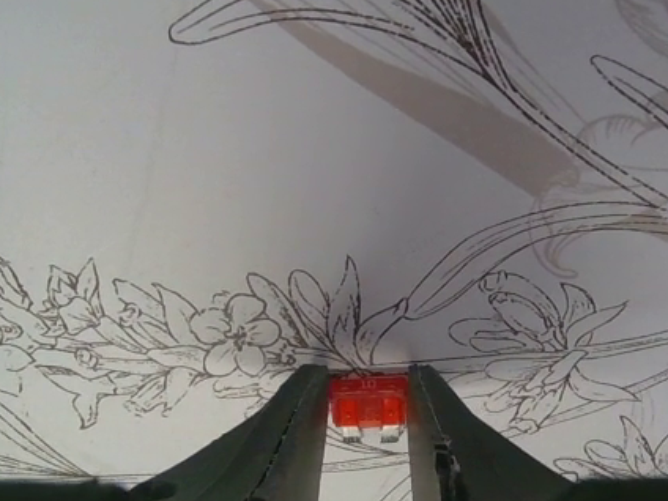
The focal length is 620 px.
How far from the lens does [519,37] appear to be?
0.398 feet

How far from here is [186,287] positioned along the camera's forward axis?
14.3 centimetres

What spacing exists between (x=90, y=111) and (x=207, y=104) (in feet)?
0.078

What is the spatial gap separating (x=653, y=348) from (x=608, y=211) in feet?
0.126

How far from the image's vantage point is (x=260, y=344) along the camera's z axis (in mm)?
148

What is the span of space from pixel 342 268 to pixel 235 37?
52mm

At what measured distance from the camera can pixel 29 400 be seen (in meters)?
0.156

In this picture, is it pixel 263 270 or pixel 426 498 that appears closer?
pixel 426 498

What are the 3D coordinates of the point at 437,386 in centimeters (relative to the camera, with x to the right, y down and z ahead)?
(2.1, 2.7, 12.2)

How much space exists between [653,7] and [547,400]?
91 millimetres

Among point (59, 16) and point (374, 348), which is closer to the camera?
point (59, 16)

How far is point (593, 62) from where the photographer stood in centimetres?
12.2

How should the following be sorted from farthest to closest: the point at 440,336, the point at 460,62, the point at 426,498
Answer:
the point at 440,336 → the point at 460,62 → the point at 426,498

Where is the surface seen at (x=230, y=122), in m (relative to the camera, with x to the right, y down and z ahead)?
(-0.021, -0.026, 0.130)

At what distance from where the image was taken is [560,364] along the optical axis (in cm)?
14.6

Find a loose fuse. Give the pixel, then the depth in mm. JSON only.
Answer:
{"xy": [366, 404], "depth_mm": 146}

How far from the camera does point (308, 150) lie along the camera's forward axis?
0.430 ft

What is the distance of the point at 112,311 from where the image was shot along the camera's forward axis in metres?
0.146
